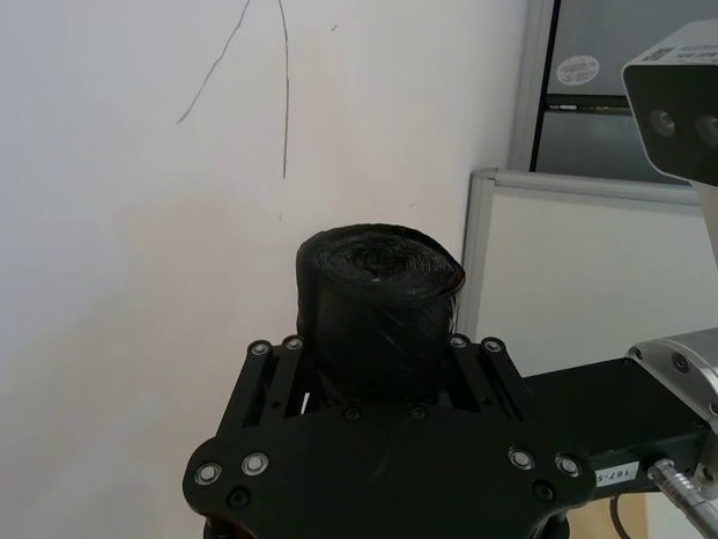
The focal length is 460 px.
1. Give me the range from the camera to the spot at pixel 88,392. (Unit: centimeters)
19.9
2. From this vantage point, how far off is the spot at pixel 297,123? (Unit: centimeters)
26.2
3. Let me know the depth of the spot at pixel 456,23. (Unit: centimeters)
44.6
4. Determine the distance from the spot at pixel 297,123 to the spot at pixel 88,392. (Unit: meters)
0.174
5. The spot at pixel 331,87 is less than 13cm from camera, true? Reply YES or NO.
NO
